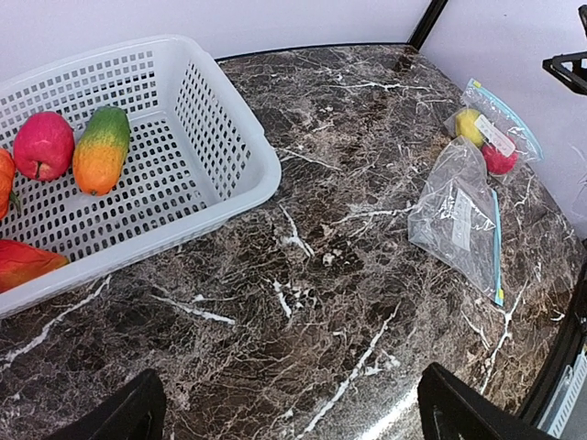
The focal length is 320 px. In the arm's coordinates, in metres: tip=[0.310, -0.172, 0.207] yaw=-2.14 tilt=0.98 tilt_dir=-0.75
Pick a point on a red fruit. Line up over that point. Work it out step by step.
Red fruit: pixel (43, 142)
Going straight down, the gripper lands at: (237, 390)
Offset right in the picture ≈ -0.225 m
Offset up in the picture ≈ 0.198 m
Picture right, in the arm's axes = (cos(yaw), sin(yaw)) = (cos(-2.14), sin(-2.14)) = (-0.539, -0.842)
Picture up, in the arm's axes = (-sin(yaw), cos(yaw)) = (0.842, -0.539)
Move = offset right × picture right + offset up × picture up = -0.225 × (-0.539, -0.842) + 0.198 × (0.842, -0.539) = (0.288, 0.083) m
Goal = tip + move = (0.310, -0.172) + (0.288, 0.083) = (0.598, -0.089) m
Distance to move = √(0.288² + 0.083²) = 0.300 m
Lined up before moving (within 0.02 m)? 0.300 ≥ 0.02, so no
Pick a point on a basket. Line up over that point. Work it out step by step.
Basket: pixel (203, 164)
Going straight down, the gripper lands at: (237, 390)
Offset right in the picture ≈ -0.054 m
Offset up in the picture ≈ 0.228 m
Picture right, in the arm's axes = (cos(yaw), sin(yaw)) = (cos(-2.14), sin(-2.14)) = (-0.539, -0.842)
Picture up, in the arm's axes = (-sin(yaw), cos(yaw)) = (0.842, -0.539)
Move = offset right × picture right + offset up × picture up = -0.054 × (-0.539, -0.842) + 0.228 × (0.842, -0.539) = (0.221, -0.077) m
Goal = tip + move = (0.310, -0.172) + (0.221, -0.077) = (0.531, -0.249) m
Distance to move = √(0.221² + (-0.077)²) = 0.234 m
Lined up before moving (within 0.02 m)? 0.234 ≥ 0.02, so no
